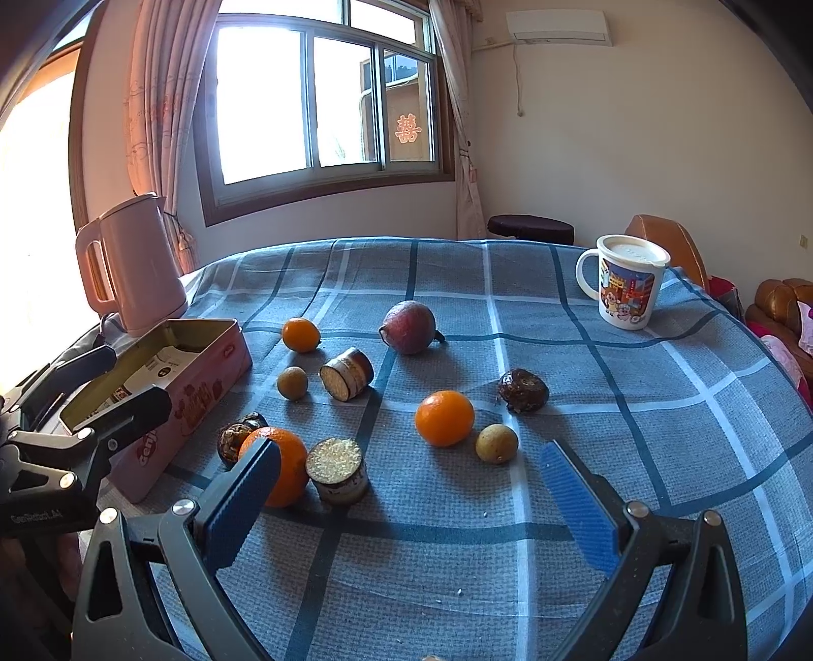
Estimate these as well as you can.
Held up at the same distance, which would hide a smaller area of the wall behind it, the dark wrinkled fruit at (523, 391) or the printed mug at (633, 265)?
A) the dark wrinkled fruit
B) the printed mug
A)
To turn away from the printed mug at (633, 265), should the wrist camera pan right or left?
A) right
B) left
B)
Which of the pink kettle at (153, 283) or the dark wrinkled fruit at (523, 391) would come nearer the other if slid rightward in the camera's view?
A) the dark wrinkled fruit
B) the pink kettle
B)
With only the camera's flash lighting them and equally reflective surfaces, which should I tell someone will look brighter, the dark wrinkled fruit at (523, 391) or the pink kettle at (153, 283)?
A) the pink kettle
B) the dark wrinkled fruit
B)
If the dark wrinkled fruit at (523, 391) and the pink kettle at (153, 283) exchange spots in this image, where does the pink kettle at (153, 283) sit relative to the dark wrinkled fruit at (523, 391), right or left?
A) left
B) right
B)
